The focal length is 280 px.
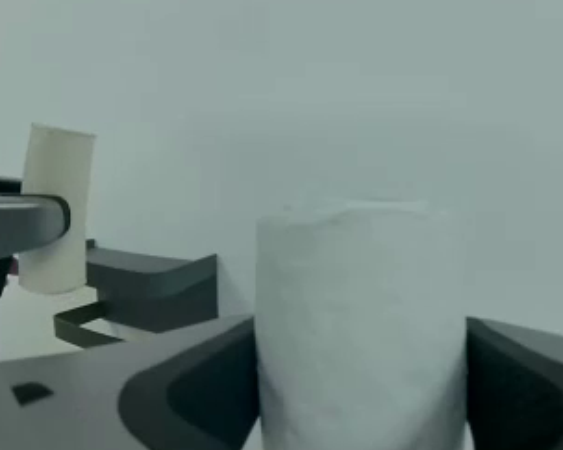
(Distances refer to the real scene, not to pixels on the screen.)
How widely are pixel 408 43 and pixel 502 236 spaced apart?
213mm

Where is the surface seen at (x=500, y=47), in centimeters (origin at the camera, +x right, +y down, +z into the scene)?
(21.5, -18.0, 18.9)

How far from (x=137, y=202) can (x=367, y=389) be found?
11.91 inches

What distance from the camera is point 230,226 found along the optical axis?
283mm

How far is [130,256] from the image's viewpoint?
285 millimetres

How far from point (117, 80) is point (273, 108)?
21.2cm

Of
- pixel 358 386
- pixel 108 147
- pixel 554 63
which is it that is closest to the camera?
pixel 358 386

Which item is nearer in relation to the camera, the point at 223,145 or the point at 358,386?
the point at 358,386

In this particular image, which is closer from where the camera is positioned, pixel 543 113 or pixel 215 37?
pixel 543 113

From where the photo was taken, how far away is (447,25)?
0.202m

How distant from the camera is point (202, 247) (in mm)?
295

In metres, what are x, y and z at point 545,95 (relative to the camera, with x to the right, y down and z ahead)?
(0.262, -0.127, 0.181)

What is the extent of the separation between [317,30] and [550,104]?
259mm

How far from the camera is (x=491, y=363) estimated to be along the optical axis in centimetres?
7.1

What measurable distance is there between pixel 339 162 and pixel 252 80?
12.1 cm

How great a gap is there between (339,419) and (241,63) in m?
0.295

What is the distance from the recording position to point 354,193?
9.63 inches

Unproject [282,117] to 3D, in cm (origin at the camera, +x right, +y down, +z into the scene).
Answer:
(-0.2, -10.1, 25.6)

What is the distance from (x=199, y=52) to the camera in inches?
10.87

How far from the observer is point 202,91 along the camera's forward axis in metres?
0.277

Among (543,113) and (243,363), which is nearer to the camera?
(243,363)

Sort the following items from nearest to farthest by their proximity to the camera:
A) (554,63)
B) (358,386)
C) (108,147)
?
1. (358,386)
2. (554,63)
3. (108,147)

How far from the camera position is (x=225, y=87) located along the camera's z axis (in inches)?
10.64
